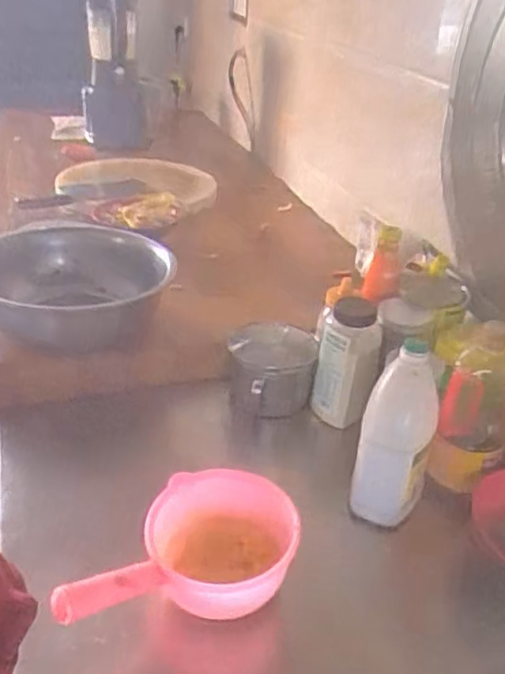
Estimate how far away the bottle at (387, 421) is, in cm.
80.4
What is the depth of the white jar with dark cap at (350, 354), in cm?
97.9
